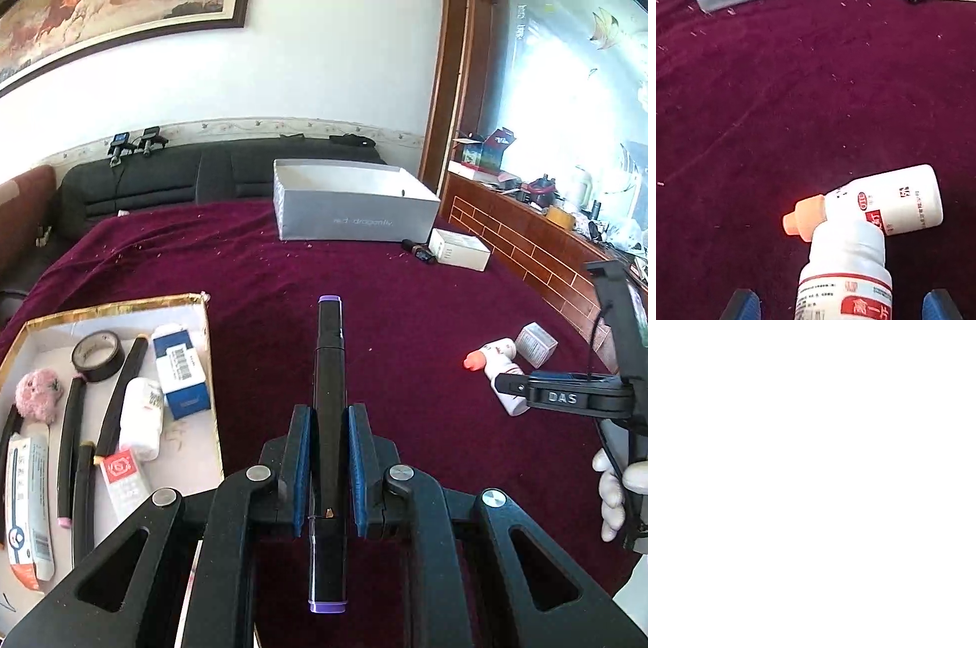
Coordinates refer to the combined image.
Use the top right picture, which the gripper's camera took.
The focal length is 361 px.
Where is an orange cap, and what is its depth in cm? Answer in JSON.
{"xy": [808, 217], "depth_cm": 15.5}
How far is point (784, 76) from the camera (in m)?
0.257
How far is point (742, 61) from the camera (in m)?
0.285
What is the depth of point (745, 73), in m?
0.271
